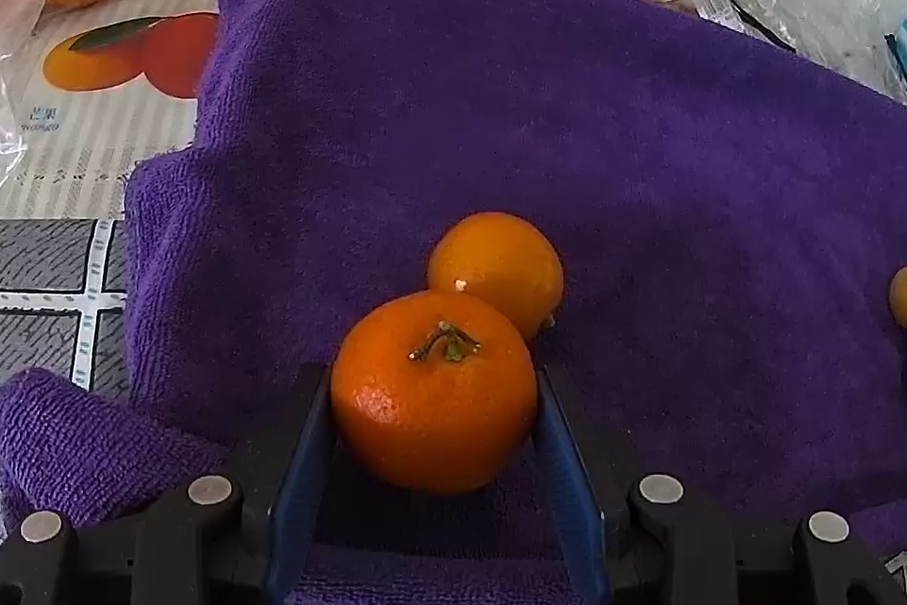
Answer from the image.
Operator: To bring the purple towel seen at (728, 200) over to the small orange seen at (434, 383), does the robot need to move it down or up in the image?
Robot: down
Operator: The small orange seen at (434, 383) is the destination. Which way should the purple towel seen at (728, 200) be pushed: left or right?
Robot: left
Operator: So to get the small orange seen at (434, 383) to the purple towel seen at (728, 200), are we moving it closer to the camera or farther from the camera?
Robot: farther
Operator: Is the small orange seen at (434, 383) too wide for gripper fingers that max out at 27 mm?
Robot: Yes
